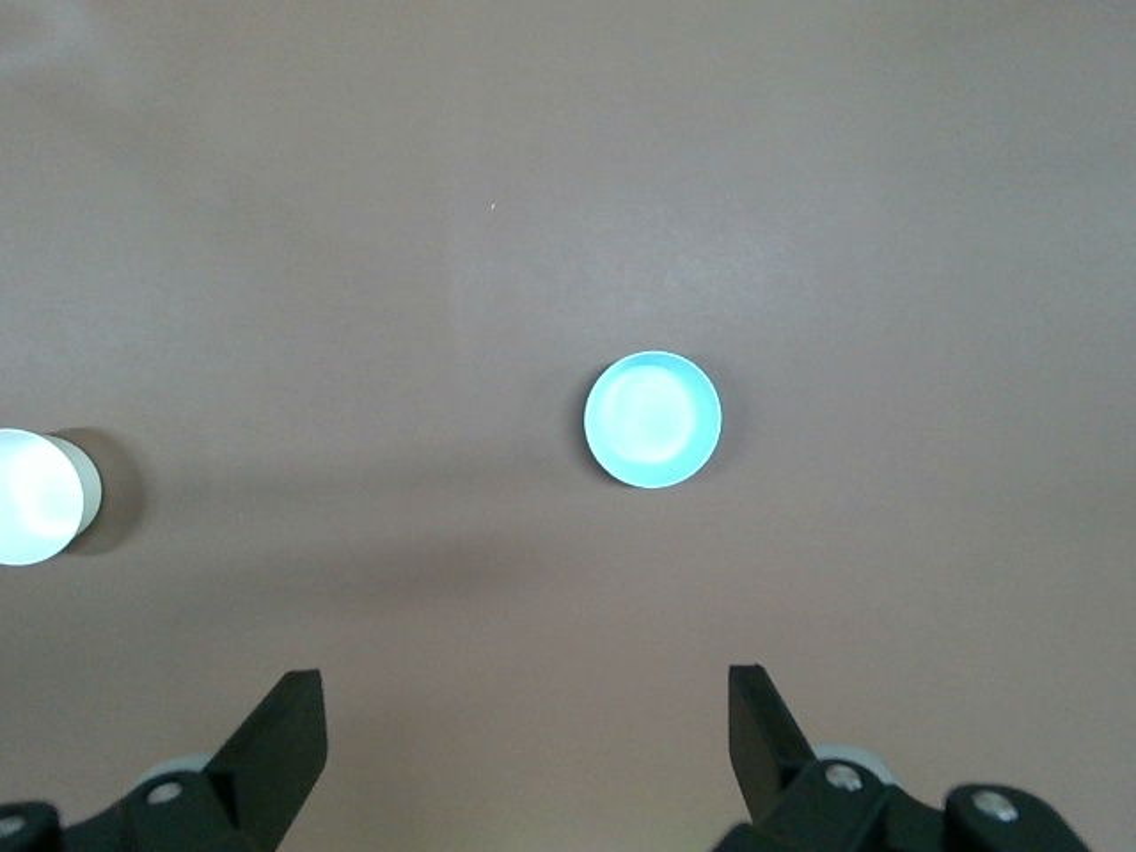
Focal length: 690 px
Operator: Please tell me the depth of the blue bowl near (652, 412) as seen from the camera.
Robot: 63.9 cm
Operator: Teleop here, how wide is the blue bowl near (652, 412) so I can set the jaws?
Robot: 12.1 cm
